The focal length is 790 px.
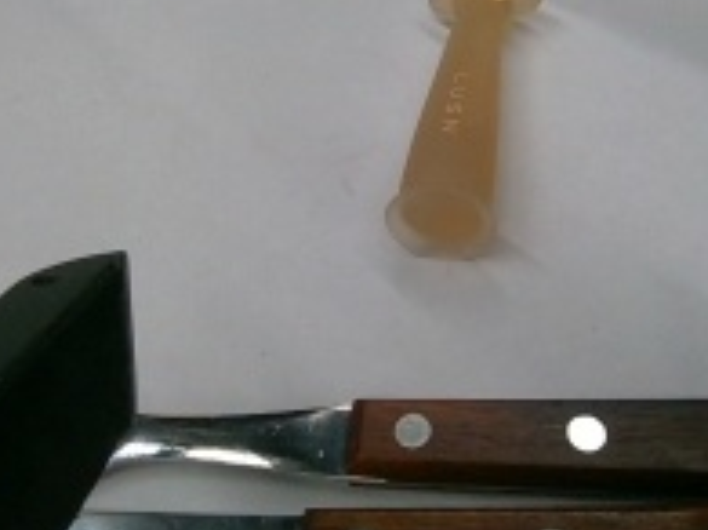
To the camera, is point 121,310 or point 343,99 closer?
point 121,310

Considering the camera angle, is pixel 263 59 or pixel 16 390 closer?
pixel 16 390

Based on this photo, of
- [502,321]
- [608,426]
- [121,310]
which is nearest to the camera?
[121,310]

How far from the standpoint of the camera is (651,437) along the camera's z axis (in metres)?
0.119

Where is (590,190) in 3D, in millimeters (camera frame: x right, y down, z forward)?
(48, -15, 160)

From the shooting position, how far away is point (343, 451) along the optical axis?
0.127 meters

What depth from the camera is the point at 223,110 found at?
0.188 metres

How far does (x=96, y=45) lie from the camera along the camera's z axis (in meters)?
0.211

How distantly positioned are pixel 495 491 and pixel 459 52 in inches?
3.85

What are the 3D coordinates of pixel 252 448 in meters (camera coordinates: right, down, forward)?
(-0.017, 0.030, 0.132)

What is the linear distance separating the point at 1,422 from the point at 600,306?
0.107m

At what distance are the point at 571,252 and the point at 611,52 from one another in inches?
2.40

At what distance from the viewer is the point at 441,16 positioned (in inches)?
7.69

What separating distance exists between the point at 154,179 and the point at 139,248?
19 mm

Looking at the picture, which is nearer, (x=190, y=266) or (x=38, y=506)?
(x=38, y=506)

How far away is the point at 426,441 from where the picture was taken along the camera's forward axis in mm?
124

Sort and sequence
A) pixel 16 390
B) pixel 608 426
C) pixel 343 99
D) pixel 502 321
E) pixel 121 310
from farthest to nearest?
pixel 343 99 → pixel 502 321 → pixel 608 426 → pixel 121 310 → pixel 16 390

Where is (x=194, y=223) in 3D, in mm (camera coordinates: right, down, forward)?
(-34, -9, 168)

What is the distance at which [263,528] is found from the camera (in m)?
0.122

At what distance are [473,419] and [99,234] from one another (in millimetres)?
92

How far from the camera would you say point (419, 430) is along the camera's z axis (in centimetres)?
12.5

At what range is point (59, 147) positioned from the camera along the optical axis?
189 millimetres

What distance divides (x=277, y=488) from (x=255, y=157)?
77mm
